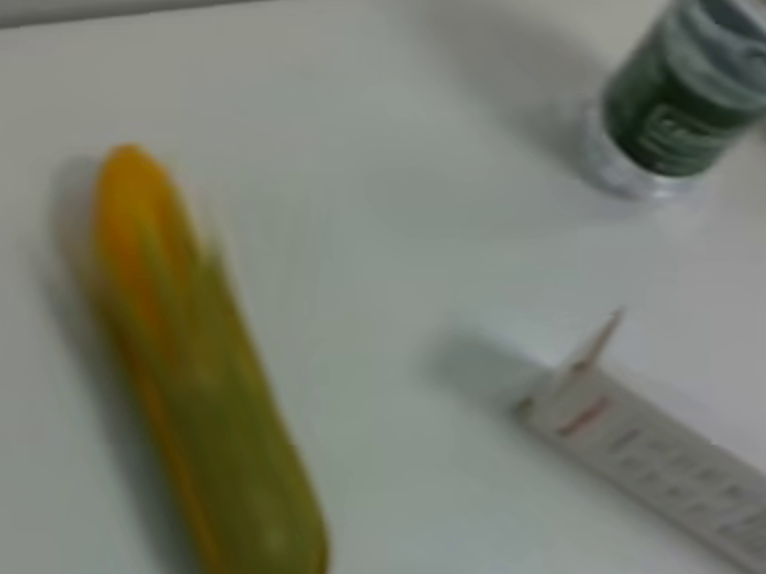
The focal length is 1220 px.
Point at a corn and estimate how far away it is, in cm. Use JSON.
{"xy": [203, 403], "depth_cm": 39.2}
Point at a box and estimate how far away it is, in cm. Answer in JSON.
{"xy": [728, 502], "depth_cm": 44.4}
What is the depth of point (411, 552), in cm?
44.7
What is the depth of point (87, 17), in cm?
49.5
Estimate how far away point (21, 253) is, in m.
0.437
